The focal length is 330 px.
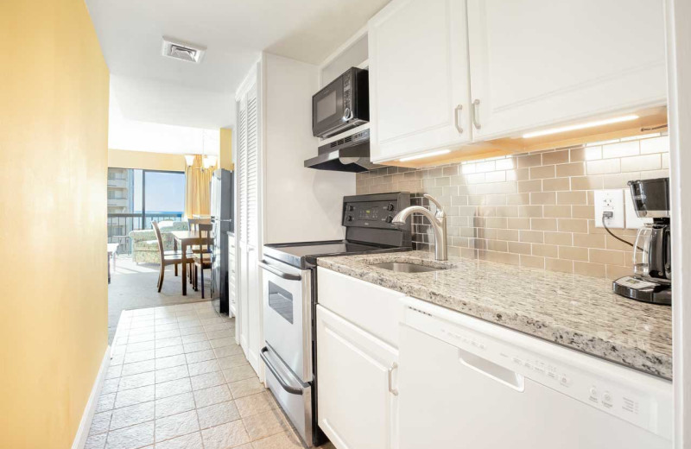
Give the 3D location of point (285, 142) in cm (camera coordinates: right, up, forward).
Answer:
(-41, 55, 224)

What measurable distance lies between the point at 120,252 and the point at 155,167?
246 centimetres

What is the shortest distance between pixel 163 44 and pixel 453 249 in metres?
2.12

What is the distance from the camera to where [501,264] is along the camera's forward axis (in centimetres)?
142

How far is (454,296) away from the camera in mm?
871

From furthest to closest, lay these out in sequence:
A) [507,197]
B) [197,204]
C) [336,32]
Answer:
[197,204] > [336,32] > [507,197]

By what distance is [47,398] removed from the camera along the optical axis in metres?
1.19

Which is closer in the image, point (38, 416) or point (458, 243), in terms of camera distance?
point (38, 416)

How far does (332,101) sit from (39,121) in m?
1.36

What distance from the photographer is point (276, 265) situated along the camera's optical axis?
189 centimetres

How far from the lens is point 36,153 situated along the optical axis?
3.66 feet

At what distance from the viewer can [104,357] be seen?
92.4 inches

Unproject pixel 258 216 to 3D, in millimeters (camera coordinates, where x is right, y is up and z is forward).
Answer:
(-583, 55, 2213)

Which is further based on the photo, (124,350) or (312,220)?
(124,350)

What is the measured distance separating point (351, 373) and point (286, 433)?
72 cm

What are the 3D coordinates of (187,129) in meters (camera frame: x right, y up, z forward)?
(-2.53, 1.52, 5.26)

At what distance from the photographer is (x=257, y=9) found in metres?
1.73

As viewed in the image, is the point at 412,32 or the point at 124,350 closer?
the point at 412,32

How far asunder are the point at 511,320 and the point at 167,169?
8.49 metres

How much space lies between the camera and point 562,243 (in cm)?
123

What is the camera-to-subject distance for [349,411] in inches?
53.1

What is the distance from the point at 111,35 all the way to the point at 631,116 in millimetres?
2572

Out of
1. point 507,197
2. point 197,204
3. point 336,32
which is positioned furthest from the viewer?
point 197,204
